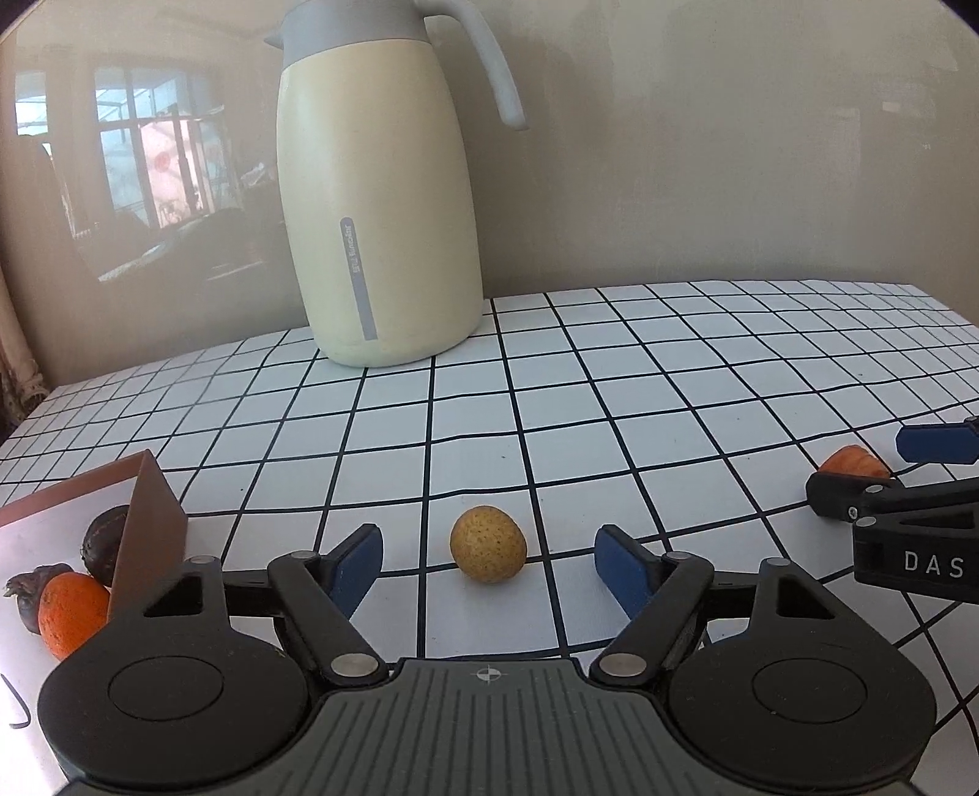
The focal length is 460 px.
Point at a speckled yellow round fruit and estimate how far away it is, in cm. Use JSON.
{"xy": [488, 544], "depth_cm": 14.8}
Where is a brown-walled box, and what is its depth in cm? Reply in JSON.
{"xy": [150, 527], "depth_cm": 14.9}
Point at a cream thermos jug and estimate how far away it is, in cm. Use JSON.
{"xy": [380, 202], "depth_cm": 24.0}
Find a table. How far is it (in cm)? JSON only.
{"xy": [612, 380], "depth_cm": 26.2}
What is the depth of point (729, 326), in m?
0.309
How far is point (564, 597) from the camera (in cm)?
15.1
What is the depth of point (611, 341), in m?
0.301
